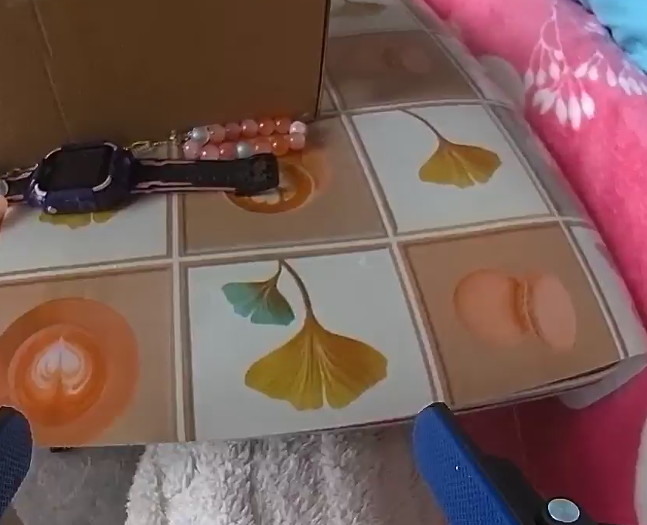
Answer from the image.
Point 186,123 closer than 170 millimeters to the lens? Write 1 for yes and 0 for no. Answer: 0
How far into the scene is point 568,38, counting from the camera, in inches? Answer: Around 13.0 inches.
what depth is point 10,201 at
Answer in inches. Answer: Around 8.2 inches.
